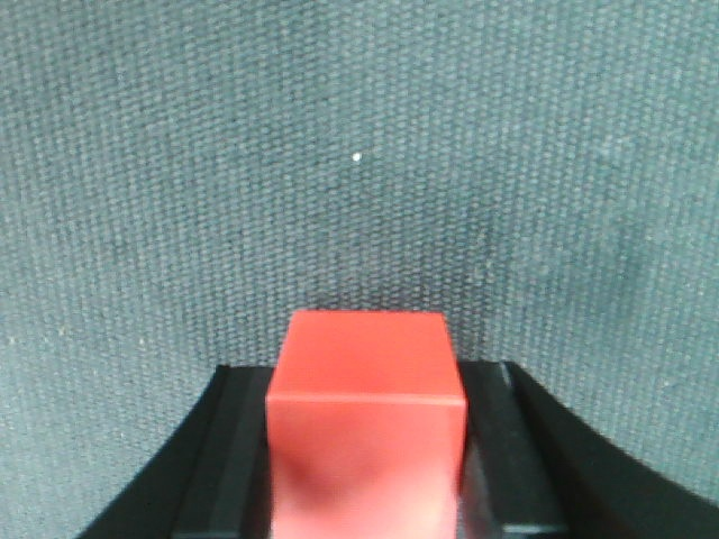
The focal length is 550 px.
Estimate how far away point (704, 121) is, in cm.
10.7
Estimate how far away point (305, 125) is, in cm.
11.0
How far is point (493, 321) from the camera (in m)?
0.123
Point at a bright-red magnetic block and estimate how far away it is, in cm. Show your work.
Pixel: (367, 403)
Opposite edges: (267, 425), (464, 425)
Span in the image = 464 - 267 = 197 px
Actual span ≈ 3.2 cm
Distance from the camera = focal length × actual span / span in the image = 550 × 3.2 / 197 = 8.9 cm
